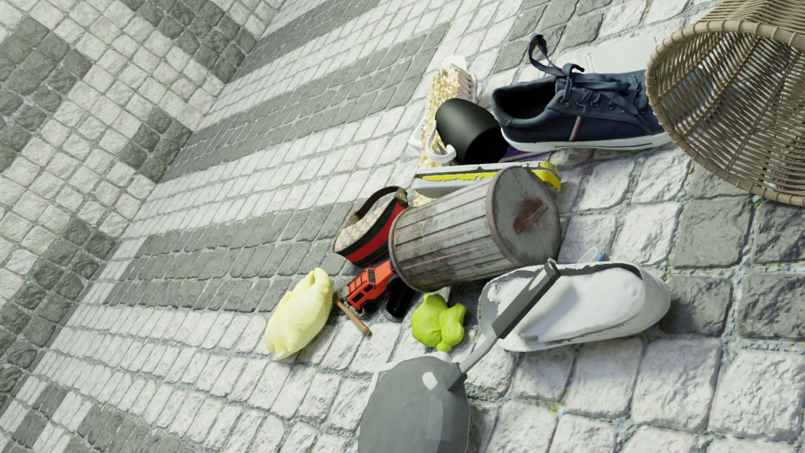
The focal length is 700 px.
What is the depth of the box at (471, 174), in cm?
96.5
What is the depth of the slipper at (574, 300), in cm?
76.3
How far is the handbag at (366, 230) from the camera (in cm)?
120.1
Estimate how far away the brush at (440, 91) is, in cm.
110.7
